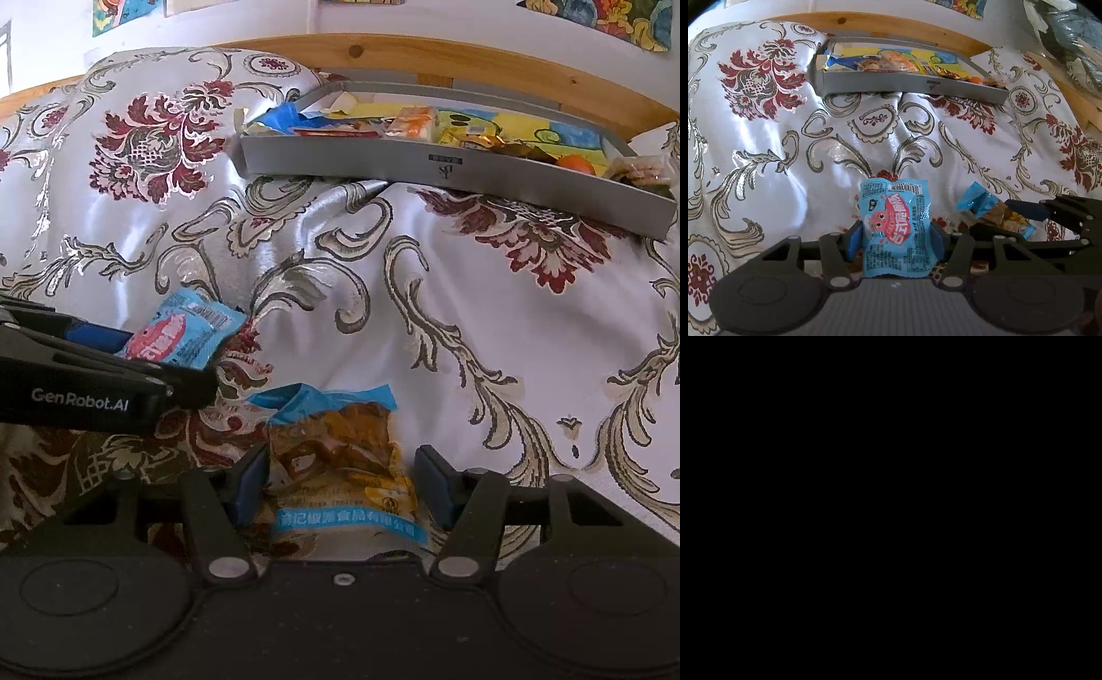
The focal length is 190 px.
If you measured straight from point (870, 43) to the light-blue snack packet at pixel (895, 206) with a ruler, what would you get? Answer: 44.7 cm
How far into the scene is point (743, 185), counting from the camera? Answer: 13.3 cm
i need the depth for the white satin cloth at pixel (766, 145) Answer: 17.0 cm
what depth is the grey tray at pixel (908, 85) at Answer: 27.1 cm
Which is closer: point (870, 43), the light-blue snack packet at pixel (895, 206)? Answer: the light-blue snack packet at pixel (895, 206)
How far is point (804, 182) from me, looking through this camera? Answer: 18.0 cm
